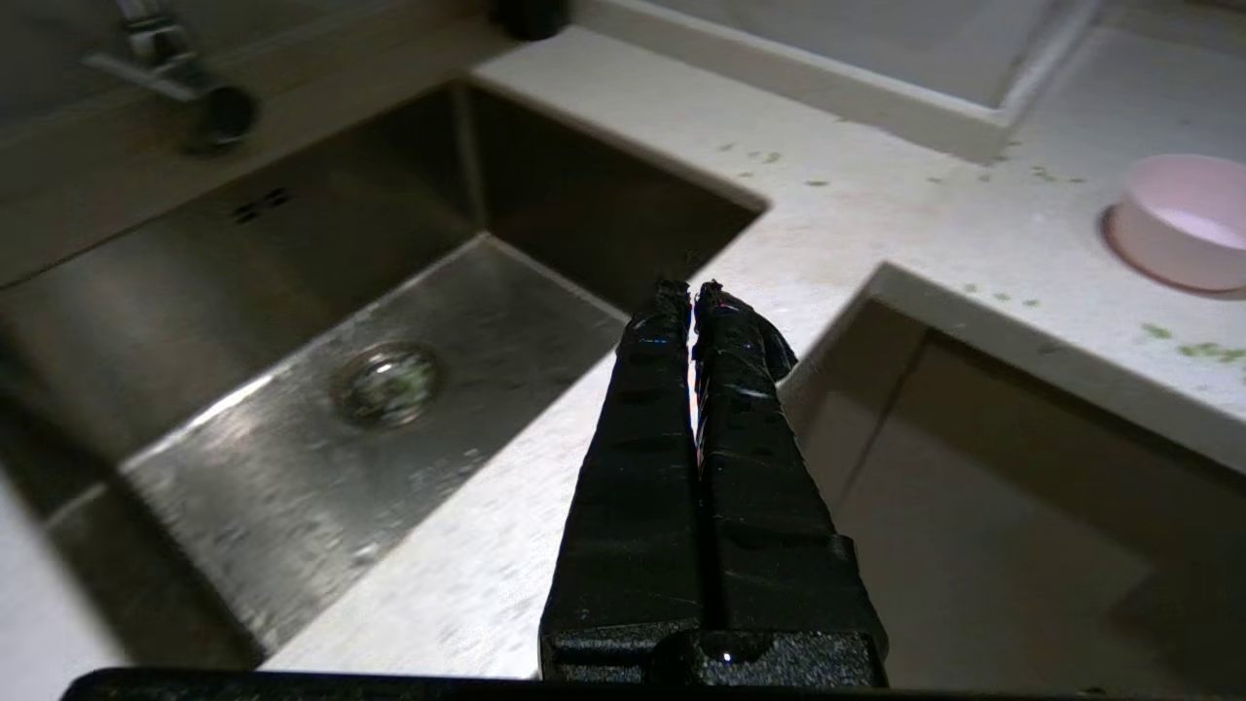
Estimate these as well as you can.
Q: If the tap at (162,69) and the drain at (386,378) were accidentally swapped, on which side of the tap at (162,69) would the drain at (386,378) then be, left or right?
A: Left
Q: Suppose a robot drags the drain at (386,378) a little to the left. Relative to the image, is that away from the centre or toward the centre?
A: Away from the centre
